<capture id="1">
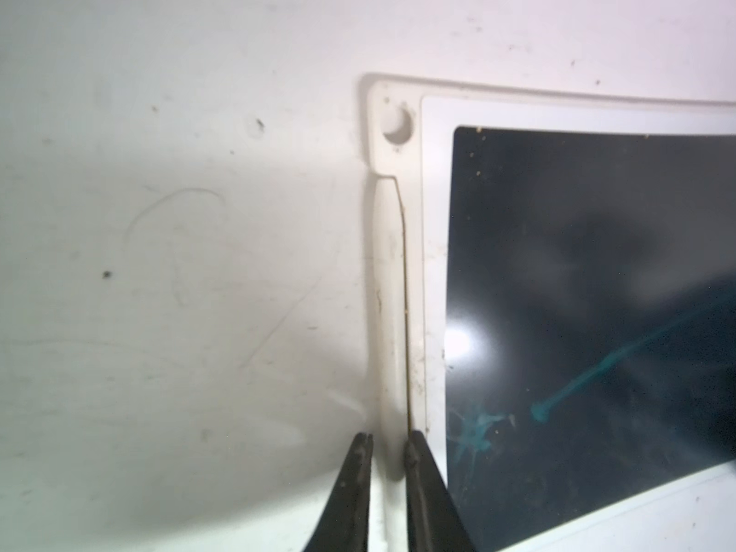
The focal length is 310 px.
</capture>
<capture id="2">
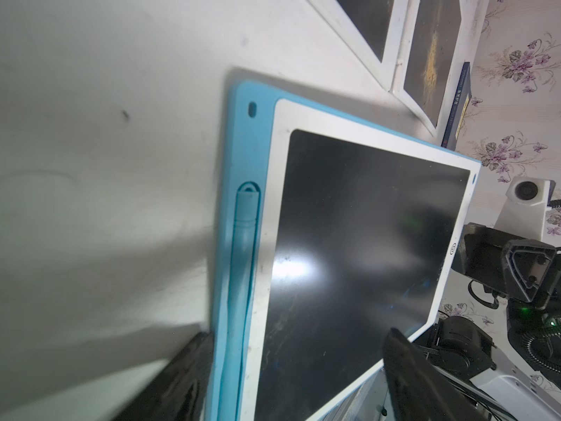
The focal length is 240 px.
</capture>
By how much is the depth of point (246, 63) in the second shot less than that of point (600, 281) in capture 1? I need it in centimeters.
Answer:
2.8 cm
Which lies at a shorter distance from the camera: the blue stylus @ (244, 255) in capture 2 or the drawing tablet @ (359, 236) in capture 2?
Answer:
the blue stylus
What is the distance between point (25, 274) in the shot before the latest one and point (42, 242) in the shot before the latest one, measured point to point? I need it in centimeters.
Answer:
0.8 cm
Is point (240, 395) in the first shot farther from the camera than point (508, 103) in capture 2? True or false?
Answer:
false
